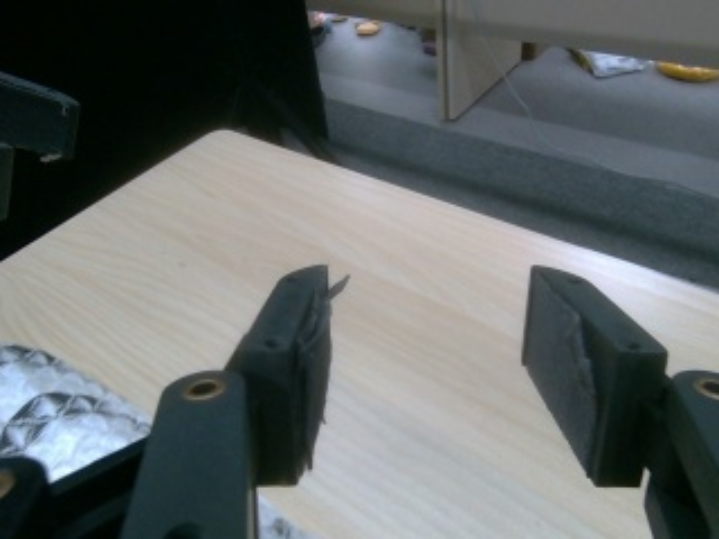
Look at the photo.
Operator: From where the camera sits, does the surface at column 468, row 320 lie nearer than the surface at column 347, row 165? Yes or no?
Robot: Yes.
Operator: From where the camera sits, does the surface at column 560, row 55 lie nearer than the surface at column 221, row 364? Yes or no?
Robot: No.
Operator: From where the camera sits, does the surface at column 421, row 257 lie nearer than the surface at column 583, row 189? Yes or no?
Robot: Yes.
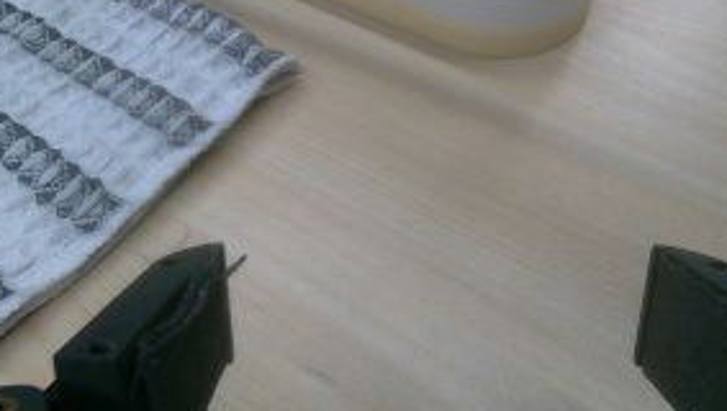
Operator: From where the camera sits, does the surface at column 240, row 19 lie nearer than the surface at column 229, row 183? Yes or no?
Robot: No.
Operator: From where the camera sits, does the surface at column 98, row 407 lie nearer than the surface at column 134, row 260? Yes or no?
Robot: Yes.
